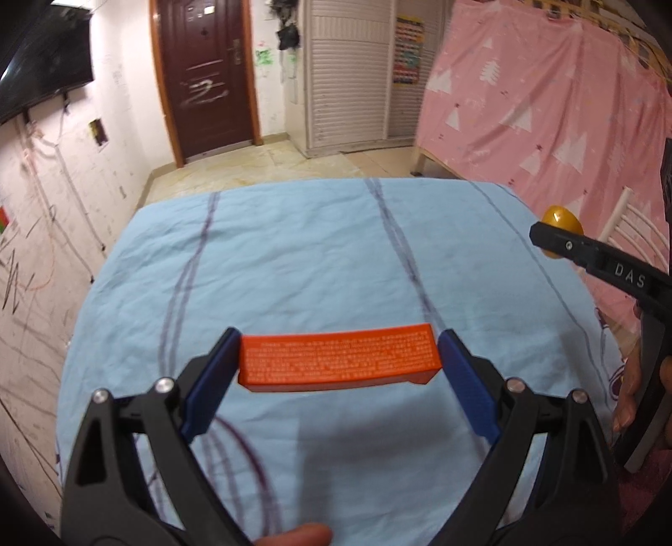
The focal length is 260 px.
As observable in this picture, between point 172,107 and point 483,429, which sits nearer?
point 483,429

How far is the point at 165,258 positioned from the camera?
0.23m

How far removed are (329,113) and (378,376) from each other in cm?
215.4

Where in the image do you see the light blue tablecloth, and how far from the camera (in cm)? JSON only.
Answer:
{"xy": [294, 252], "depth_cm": 23.5}

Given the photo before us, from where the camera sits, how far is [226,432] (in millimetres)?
125

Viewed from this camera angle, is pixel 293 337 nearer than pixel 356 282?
Yes

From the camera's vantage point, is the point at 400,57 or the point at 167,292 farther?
the point at 400,57

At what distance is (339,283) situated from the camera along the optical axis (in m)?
0.21

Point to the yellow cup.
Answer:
(561, 219)

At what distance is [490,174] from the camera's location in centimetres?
126.2

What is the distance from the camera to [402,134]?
7.495ft

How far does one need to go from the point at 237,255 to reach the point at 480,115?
5.202 ft

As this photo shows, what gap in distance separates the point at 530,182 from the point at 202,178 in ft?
7.67

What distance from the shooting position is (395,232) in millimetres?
260

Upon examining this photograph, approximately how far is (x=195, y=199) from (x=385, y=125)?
2.25m

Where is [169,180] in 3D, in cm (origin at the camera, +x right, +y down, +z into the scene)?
(-155.4, -77.3, 189.9)

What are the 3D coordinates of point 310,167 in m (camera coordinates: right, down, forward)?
(-0.238, -0.776, 1.947)

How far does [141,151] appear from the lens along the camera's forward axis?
169.1cm

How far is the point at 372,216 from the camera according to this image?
0.904ft

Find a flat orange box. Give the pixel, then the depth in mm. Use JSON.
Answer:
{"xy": [338, 359], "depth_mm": 105}
